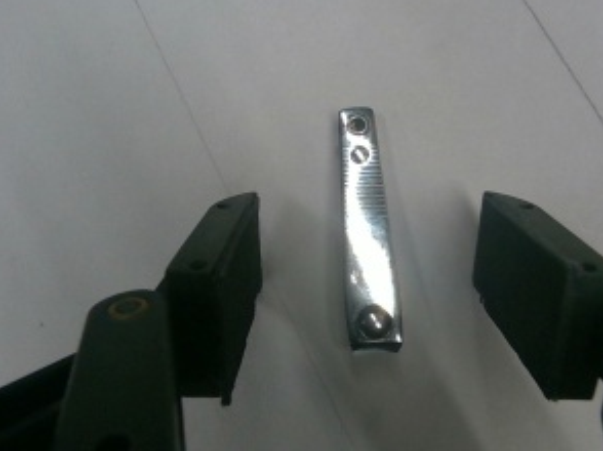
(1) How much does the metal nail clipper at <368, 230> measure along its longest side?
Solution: Maybe 5.7 cm.
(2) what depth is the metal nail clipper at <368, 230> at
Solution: About 10.2 cm from the camera.
